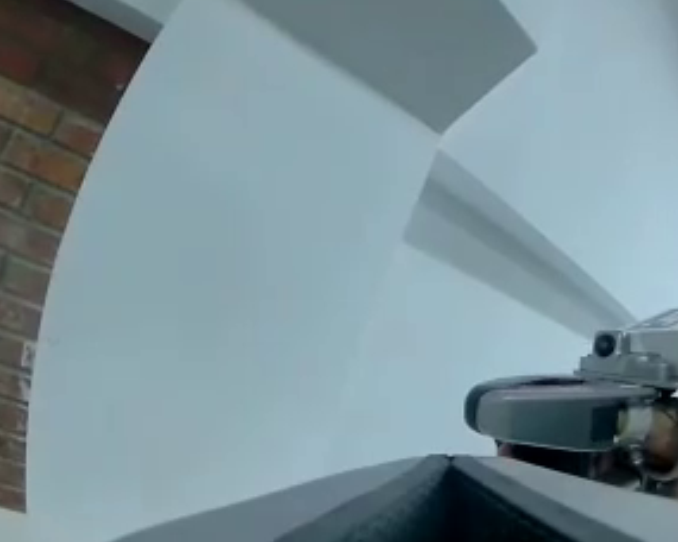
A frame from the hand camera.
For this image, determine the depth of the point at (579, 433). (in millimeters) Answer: 155 millimeters
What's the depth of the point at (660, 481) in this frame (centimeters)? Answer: 15.7 centimeters
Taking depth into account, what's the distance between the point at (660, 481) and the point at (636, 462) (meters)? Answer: 0.028 meters
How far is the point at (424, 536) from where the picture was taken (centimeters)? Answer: 8.3 centimeters
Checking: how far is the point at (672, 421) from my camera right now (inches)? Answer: 5.9 inches
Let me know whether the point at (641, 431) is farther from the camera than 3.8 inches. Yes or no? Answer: Yes
